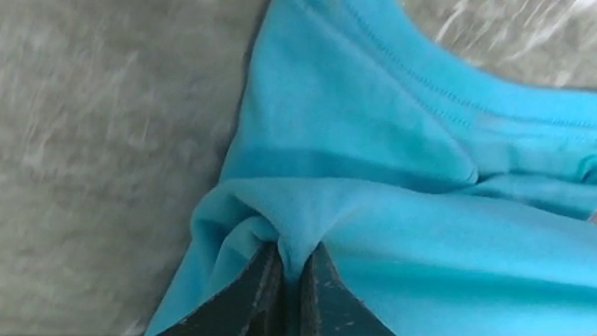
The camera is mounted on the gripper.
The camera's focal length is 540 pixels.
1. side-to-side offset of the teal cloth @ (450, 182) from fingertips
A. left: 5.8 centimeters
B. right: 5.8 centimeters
B
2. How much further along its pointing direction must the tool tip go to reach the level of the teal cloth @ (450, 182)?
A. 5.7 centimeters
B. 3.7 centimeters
A
